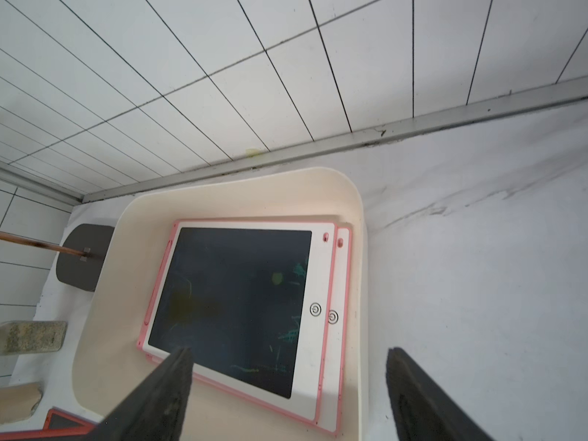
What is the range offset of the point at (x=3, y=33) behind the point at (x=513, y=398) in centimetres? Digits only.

5.9

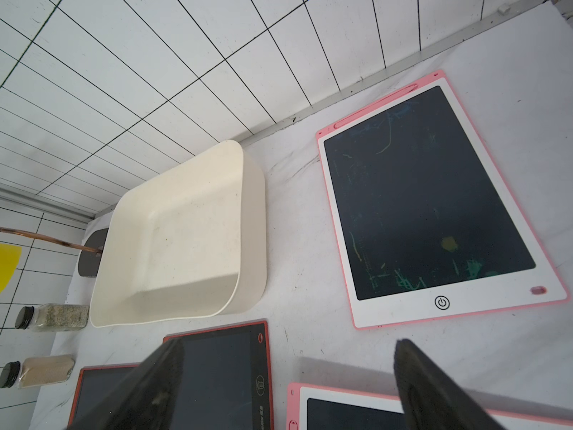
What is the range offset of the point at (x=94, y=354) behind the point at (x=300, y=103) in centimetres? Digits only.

8.0

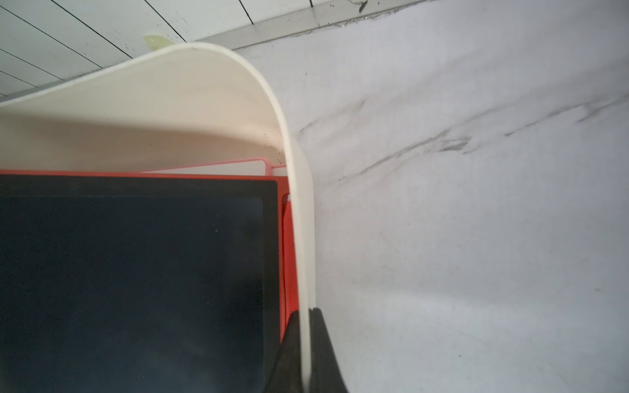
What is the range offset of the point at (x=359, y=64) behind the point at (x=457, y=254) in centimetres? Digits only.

3.1

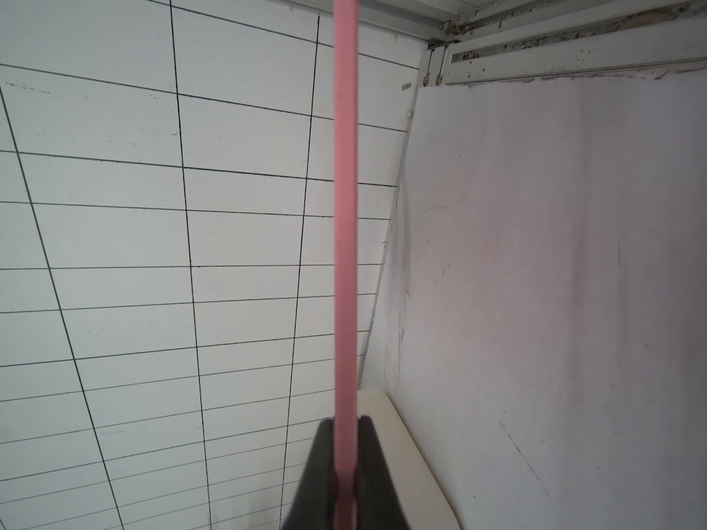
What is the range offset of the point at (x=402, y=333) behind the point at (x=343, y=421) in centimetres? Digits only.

36.8

